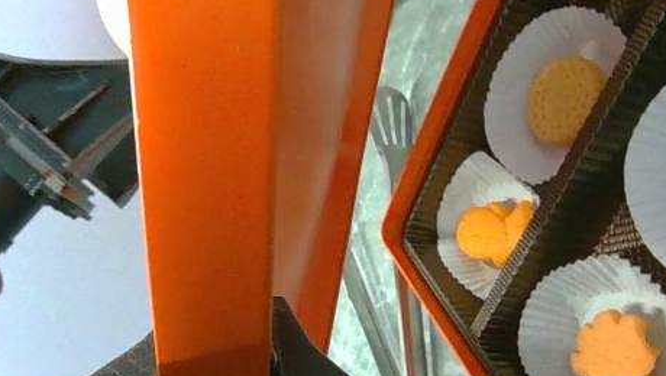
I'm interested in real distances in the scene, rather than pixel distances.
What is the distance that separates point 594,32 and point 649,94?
2.52 inches

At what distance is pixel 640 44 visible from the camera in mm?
274

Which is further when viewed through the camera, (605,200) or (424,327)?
(424,327)

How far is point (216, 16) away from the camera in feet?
0.200

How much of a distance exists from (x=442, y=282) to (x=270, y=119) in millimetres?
330

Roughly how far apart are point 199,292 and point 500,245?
1.010 ft

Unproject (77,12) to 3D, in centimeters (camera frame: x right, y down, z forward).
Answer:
(-28.1, -19.3, 67.4)

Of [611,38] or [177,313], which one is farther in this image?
[611,38]

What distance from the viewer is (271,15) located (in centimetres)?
6.1

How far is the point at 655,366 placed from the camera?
0.892 ft

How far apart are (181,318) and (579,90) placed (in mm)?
303

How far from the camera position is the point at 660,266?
287 mm

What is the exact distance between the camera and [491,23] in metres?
0.365

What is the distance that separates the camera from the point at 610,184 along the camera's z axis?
299 millimetres

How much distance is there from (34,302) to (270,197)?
0.688 meters

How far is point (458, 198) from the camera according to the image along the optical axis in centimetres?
40.6

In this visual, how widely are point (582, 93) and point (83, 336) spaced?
58.4 centimetres

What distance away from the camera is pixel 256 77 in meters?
0.064

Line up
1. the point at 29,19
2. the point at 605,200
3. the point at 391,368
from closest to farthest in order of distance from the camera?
the point at 605,200
the point at 391,368
the point at 29,19

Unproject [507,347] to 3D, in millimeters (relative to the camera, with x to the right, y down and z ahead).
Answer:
(89, 83, 332)

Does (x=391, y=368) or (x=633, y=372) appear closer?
(x=633, y=372)

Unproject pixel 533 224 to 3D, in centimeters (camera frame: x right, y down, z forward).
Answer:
(9.3, 1.8, 30.8)

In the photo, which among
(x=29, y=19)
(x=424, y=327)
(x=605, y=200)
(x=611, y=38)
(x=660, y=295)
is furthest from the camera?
(x=29, y=19)
